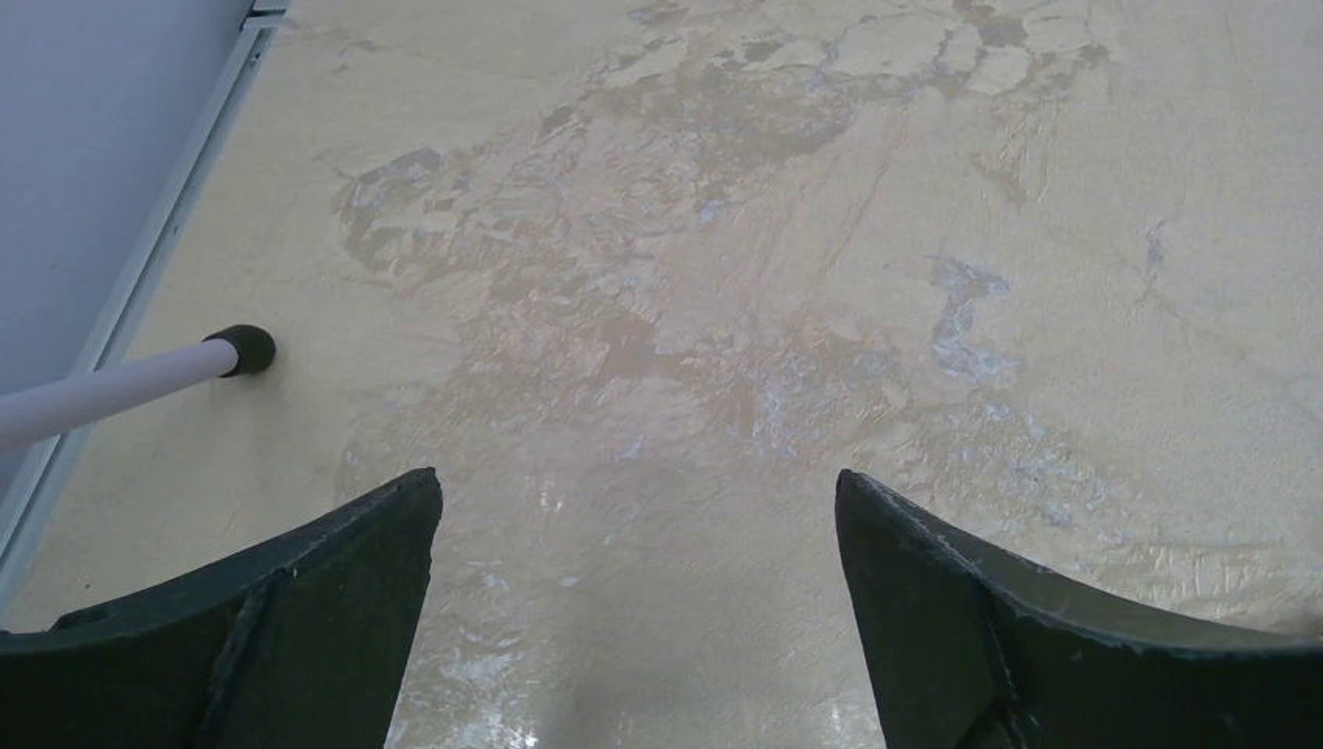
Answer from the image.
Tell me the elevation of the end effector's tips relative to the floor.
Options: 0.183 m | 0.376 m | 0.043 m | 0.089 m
0.089 m
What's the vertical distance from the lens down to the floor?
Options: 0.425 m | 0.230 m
0.230 m
